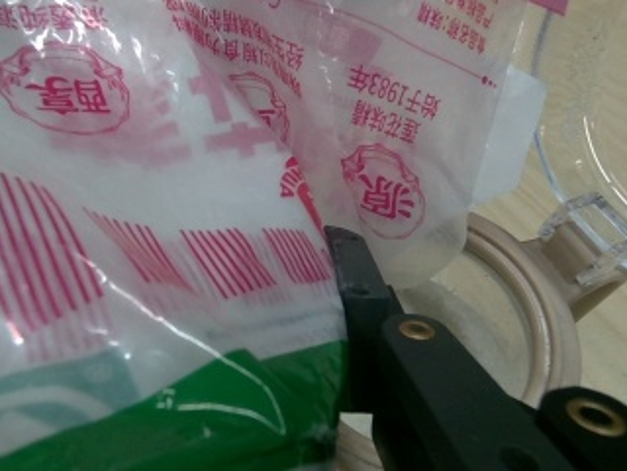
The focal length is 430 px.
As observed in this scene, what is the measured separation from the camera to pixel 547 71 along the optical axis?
0.28 m

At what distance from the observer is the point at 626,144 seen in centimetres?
24.9

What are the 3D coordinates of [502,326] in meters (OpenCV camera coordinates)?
(0.087, 0.042, 0.203)

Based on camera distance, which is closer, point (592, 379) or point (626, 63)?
point (592, 379)

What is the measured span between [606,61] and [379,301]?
0.29m

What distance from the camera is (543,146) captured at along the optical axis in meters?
0.25

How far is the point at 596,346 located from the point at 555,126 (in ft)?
0.43

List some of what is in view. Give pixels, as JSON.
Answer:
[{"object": "bag", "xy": [112, 197]}, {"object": "open clear lid", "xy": [622, 118]}]

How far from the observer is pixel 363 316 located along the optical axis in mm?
79

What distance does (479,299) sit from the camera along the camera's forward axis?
0.21m

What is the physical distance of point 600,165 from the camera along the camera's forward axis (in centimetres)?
24.3

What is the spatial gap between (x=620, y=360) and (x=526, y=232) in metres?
0.07

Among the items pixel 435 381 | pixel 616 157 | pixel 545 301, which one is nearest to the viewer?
pixel 435 381

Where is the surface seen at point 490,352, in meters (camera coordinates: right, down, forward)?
(0.080, 0.053, 0.198)

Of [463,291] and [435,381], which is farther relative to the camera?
[463,291]

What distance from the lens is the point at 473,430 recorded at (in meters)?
0.05

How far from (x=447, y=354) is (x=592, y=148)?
0.778 ft

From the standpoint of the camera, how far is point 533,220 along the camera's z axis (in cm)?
23.0
